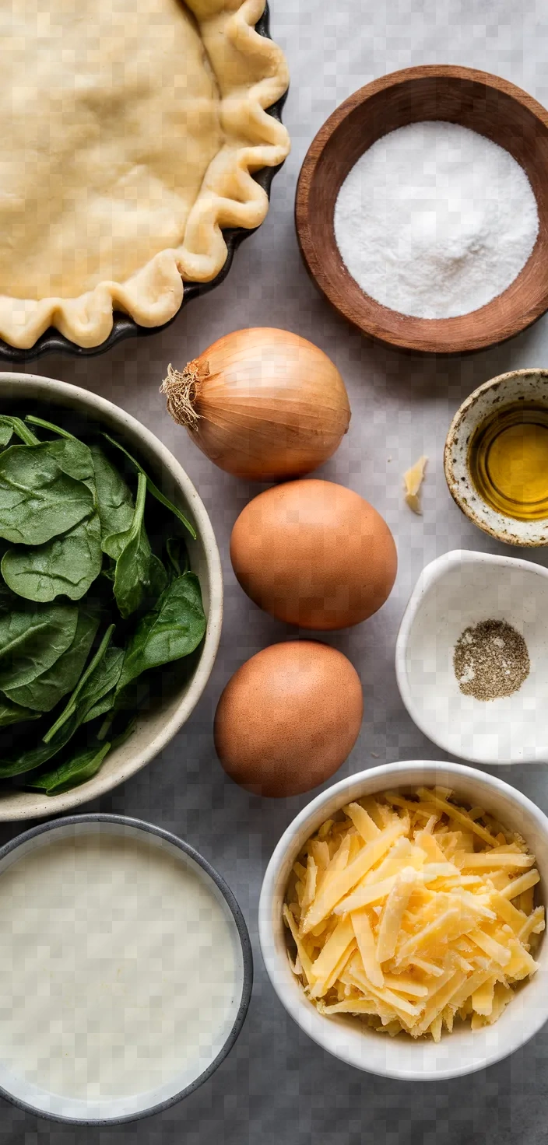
how far is it the brown egg @ (314, 554) to the white flour @ (436, 220)
14.7 cm

is the ground black pepper thinner than 2 cm across
Reply YES or NO.
NO

I'm curious how wide the brown egg @ (314, 554) is.
5.3 cm

What gripper opening do I need for the yellow onion?
5.6 cm

Looking at the picture, what's the actual width of the white flour @ (436, 220)?
7.7 cm

What distance separates the onion root from the camera?
48.7 cm

Kindly provide the distance between the fresh spinach leaf @ (135, 560) and the onion root @ (184, 392).
6.7 cm

